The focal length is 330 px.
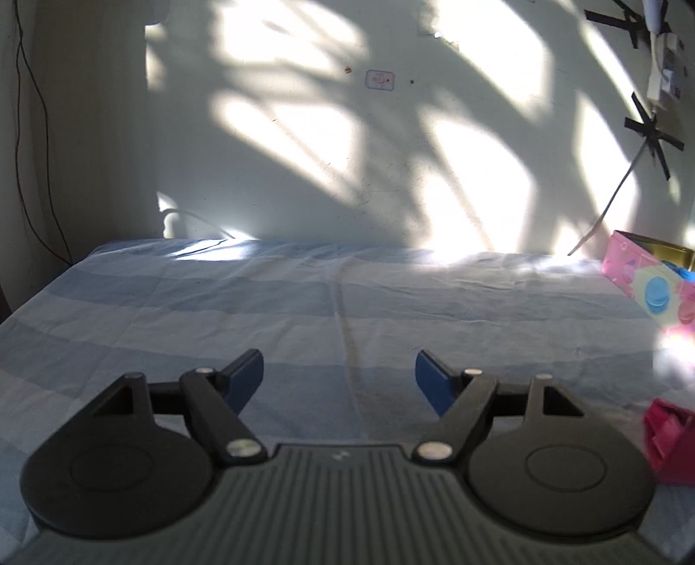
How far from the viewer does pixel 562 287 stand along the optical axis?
333 mm

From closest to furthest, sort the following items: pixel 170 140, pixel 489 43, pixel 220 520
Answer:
pixel 220 520, pixel 489 43, pixel 170 140

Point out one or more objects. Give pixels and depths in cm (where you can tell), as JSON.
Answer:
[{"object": "sunlit wall", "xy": [348, 152], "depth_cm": 37.7}, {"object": "purse", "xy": [669, 439]}]

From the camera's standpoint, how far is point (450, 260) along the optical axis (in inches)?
15.52

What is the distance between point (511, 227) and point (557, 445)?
1.430 ft

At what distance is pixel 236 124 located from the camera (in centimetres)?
35.7

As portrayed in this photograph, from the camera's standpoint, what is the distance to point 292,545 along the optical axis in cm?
3.6

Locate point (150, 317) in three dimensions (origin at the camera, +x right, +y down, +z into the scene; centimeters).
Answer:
(-17.0, 3.6, 25.8)

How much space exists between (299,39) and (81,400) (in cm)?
41.7

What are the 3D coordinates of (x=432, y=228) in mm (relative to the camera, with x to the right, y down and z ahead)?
(128, -68, 425)

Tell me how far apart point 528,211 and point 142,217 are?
0.569 meters

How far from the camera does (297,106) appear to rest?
0.348m

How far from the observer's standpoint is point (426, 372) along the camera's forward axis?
0.122 meters

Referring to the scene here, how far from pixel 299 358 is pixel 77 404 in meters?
0.173

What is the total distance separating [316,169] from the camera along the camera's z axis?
388mm

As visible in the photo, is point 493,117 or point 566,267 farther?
point 566,267

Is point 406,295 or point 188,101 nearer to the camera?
point 406,295

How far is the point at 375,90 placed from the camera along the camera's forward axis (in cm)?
33.7
